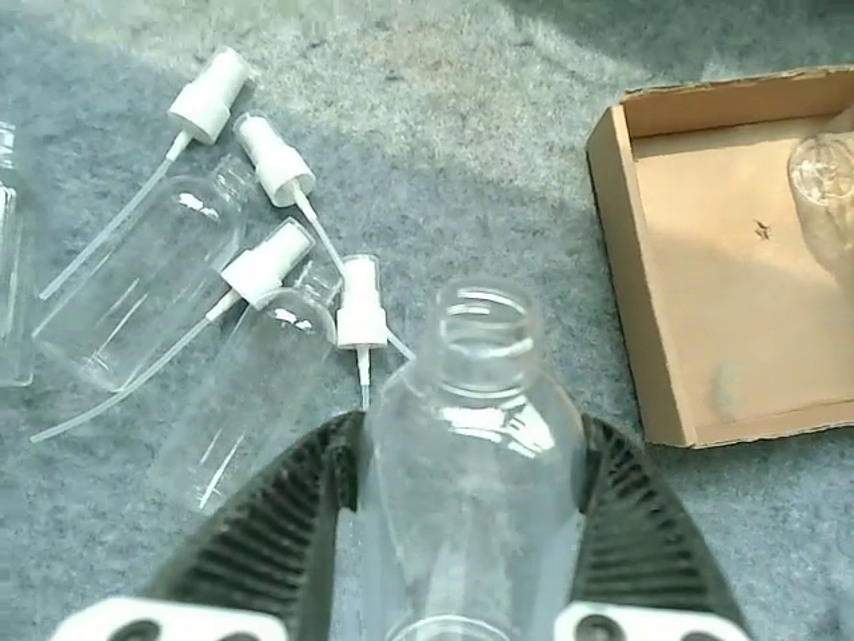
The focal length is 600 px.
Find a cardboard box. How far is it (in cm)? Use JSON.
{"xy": [621, 241], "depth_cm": 27.7}
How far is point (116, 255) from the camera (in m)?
0.28
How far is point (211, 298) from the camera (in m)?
0.28
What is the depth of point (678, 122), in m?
0.30
